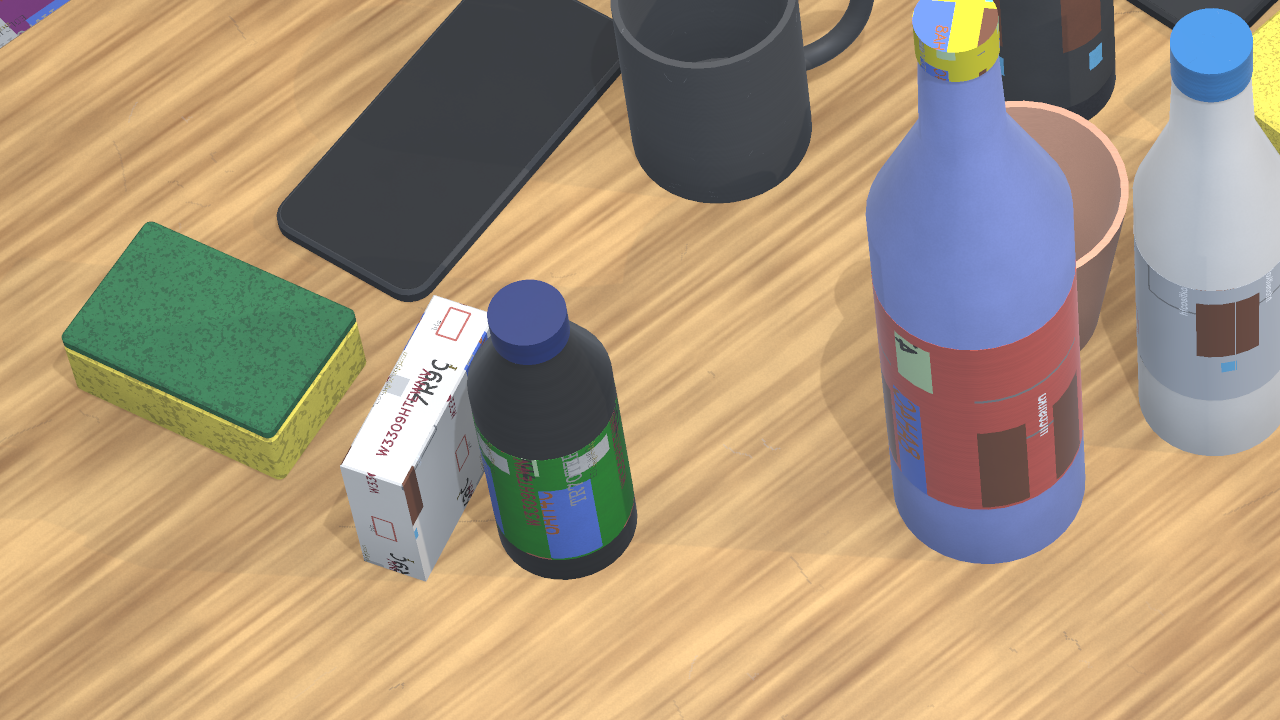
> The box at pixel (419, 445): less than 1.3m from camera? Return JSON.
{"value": false}
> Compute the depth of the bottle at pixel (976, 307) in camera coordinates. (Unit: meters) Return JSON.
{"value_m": 1.94}
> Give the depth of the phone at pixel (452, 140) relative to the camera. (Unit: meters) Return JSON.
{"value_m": 2.22}
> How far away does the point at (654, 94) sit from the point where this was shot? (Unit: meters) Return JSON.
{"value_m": 2.15}
